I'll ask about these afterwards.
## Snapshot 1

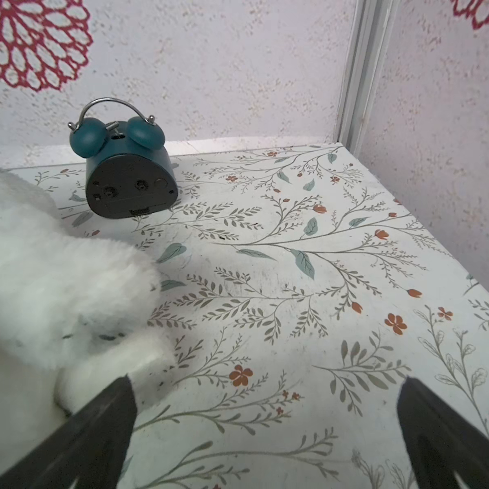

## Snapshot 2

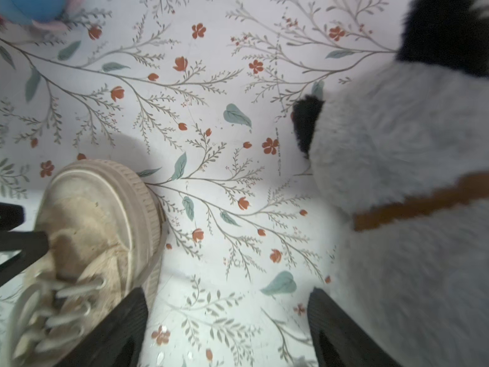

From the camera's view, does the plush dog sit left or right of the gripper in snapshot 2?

Right

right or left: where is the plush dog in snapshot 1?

Left

